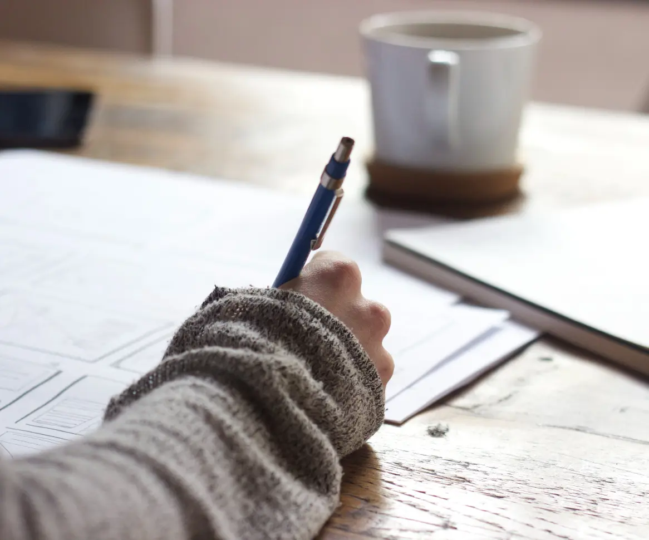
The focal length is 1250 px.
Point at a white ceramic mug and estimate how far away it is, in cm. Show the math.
Pixel: (448, 87)
Edge pixels: (372, 89), (529, 86)
Span in the image = √((529 - 372)² + (89 - 86)²) = 157 px
Actual span ≈ 8.2 cm
Distance = focal length · actual span / span in the image = 1250 · 8.2 / 157 = 65.3 cm
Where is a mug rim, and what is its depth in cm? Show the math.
Pixel: (451, 18)
Edge pixels: (359, 27), (540, 32)
Span in the image = √((540 - 359)² + (32 - 27)²) = 181 px
Actual span ≈ 10.1 cm
Distance = focal length · actual span / span in the image = 1250 · 10.1 / 181 = 69.8 cm
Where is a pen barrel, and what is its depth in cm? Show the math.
Pixel: (305, 235)
Edge pixels: (275, 288), (327, 189)
Span in the image = √((327 - 275)² + (288 - 189)²) = 112 px
Actual span ≈ 4.0 cm
Distance = focal length · actual span / span in the image = 1250 · 4.0 / 112 = 44.6 cm
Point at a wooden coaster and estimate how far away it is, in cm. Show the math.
Pixel: (443, 190)
Edge pixels: (368, 186), (520, 194)
Span in the image = √((520 - 368)² + (194 - 186)²) = 152 px
Actual span ≈ 8.2 cm
Distance = focal length · actual span / span in the image = 1250 · 8.2 / 152 = 67.4 cm
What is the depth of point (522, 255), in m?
0.564
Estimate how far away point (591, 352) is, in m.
0.500
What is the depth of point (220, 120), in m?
0.827
